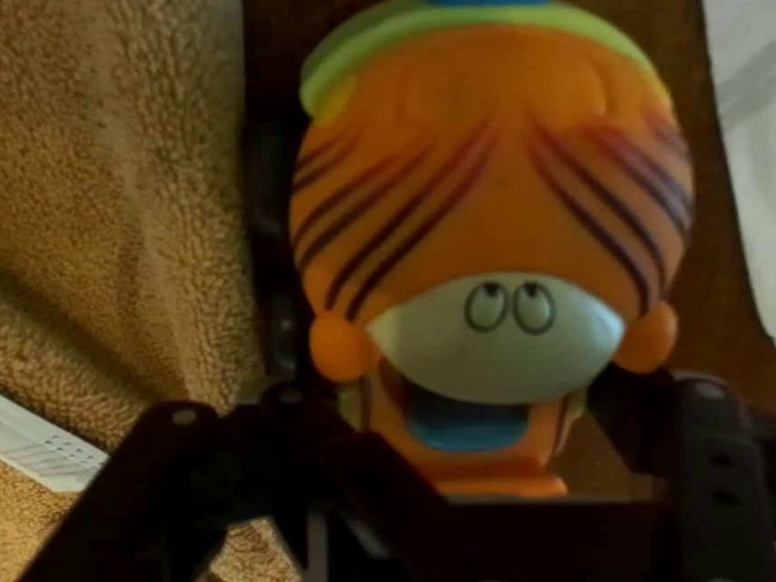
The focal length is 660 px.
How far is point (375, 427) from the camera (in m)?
0.14
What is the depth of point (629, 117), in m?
0.12
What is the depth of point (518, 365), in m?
0.12
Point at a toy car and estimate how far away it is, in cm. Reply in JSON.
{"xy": [491, 204], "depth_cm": 11.5}
